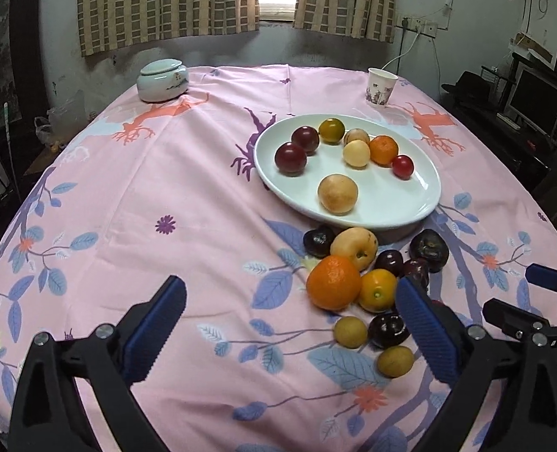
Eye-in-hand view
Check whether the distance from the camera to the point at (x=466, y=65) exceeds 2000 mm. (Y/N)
N.

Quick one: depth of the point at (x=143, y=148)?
About 379 mm.

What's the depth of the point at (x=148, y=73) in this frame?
About 479 mm.

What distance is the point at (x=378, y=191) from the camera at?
About 321 mm.

